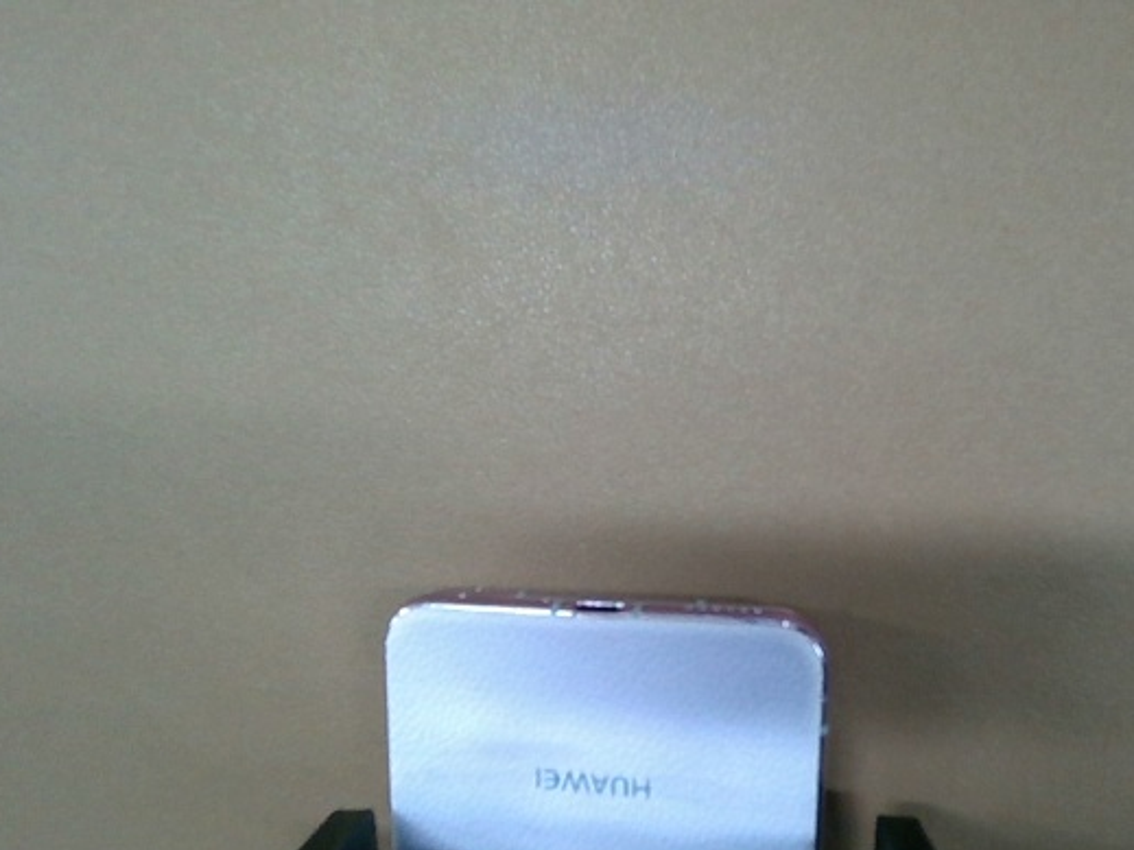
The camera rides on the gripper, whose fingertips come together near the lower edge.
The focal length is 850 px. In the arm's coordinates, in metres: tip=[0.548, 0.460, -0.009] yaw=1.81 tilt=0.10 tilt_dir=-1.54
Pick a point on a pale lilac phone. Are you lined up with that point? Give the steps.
Pale lilac phone: at (610, 820)
Spot straight below the gripper: (633, 835)
Offset right in the picture ≈ 0.000 m
Offset up in the picture ≈ 0.013 m
Picture right, in the arm's axes = (cos(yaw), sin(yaw)) = (cos(1.81), sin(1.81)) = (-0.237, 0.972)
Picture up, in the arm's axes = (-sin(yaw), cos(yaw)) = (-0.972, -0.237)
Move = offset right * picture right + offset up * picture up = 0.000 * (-0.237, 0.972) + 0.013 * (-0.972, -0.237) = (-0.013, -0.003) m
Goal = tip + move = (0.548, 0.460) + (-0.013, -0.003) = (0.535, 0.457) m
Distance to move = sqrt((-0.013)^2 + (-0.003)^2) = 0.013 m
Lined up (within 0.02 m)? 0.013 < 0.02, so yes
